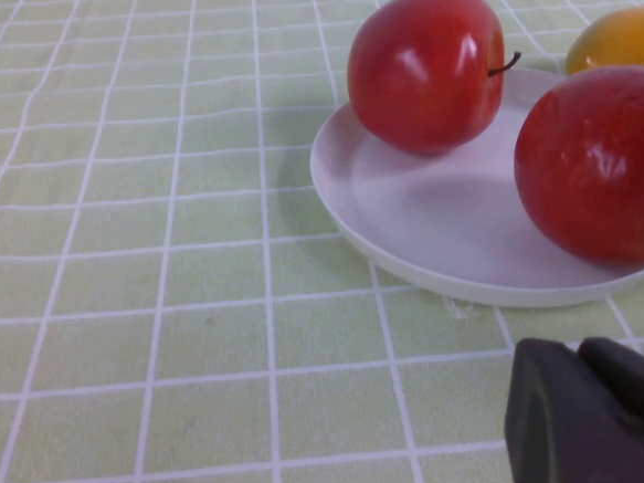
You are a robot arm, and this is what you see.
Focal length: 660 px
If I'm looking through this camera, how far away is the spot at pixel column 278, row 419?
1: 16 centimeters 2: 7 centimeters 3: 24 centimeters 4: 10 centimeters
3: 24 centimeters
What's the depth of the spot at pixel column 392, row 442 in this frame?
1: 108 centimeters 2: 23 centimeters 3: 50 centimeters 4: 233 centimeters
2: 23 centimeters
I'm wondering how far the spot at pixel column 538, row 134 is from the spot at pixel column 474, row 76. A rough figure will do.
5 centimeters.
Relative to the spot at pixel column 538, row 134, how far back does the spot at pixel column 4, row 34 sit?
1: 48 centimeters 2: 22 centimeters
2: 22 centimeters
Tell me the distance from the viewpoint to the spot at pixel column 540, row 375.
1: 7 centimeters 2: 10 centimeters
2: 10 centimeters
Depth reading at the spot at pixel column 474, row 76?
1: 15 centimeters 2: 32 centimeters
2: 32 centimeters
